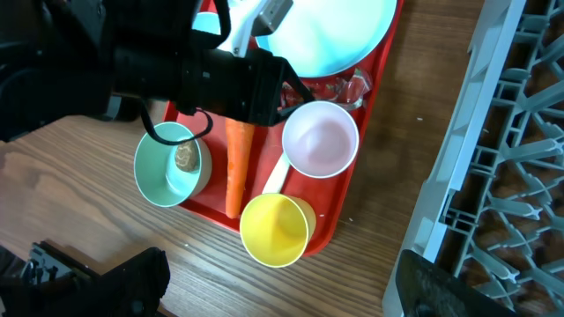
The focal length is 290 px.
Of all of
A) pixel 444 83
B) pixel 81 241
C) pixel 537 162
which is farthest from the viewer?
pixel 81 241

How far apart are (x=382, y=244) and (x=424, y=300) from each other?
28.2 cm

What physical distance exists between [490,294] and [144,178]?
445 millimetres

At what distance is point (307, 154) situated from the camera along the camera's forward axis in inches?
11.72

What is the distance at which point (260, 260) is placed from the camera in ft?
0.97

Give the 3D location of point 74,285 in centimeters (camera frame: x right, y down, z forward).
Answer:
(-33.7, 21.1, 46.6)

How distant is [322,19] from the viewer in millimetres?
377

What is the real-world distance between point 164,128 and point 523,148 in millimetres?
417

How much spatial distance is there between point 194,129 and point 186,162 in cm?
5.9

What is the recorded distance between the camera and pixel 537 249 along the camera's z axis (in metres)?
0.28

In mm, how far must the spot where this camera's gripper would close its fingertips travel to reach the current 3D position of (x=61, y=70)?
158

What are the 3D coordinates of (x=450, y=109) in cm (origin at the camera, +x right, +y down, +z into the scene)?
(19.5, -5.5, 32.3)

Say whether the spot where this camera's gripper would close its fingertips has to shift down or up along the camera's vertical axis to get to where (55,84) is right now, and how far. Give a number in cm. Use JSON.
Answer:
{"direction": "up", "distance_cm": 7.6}

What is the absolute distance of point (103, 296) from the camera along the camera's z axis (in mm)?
63

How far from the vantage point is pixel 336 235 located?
35.8 centimetres

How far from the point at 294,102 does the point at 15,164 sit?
63.2 centimetres

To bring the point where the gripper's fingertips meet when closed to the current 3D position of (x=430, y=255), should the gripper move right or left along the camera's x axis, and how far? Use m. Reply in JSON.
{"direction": "right", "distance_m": 0.127}

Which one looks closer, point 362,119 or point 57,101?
point 57,101

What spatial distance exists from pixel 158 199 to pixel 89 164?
209 mm

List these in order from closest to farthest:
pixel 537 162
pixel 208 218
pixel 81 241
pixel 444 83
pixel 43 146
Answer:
1. pixel 537 162
2. pixel 444 83
3. pixel 208 218
4. pixel 81 241
5. pixel 43 146

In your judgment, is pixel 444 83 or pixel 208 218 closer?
pixel 444 83

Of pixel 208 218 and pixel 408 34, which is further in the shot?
pixel 208 218

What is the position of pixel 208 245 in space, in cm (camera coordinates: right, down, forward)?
(-10.4, 12.9, 42.1)

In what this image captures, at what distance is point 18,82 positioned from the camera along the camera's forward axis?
0.14m

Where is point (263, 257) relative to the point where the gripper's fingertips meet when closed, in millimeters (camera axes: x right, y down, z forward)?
(-16, 71, 210)

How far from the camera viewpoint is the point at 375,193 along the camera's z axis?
0.34m

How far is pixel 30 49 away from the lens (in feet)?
0.48
